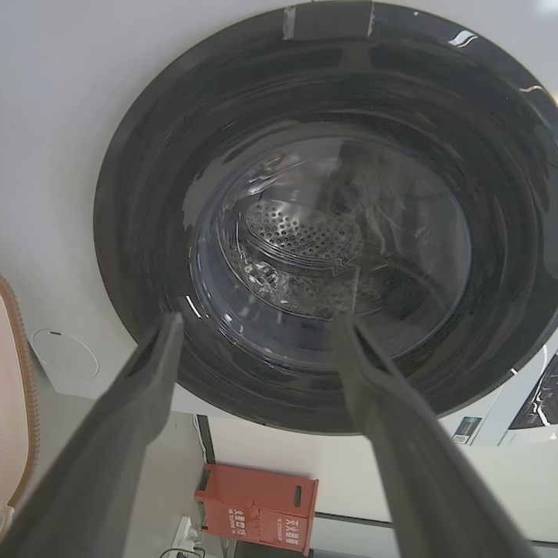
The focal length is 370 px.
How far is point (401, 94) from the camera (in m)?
0.292
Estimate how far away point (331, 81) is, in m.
0.295
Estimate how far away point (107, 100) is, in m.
0.345
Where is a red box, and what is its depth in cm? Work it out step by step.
Location: (258, 502)
Edges: (196, 499), (313, 518)
Span in pixels = √((313 - 196)² + (518 - 499)²) = 119 px
True span ≈ 42.3 cm
Distance from the camera = focal length × true span / span in pixels = 370 × 42.3 / 119 = 131.5 cm
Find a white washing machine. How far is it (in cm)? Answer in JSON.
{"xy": [416, 165], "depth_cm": 33.6}
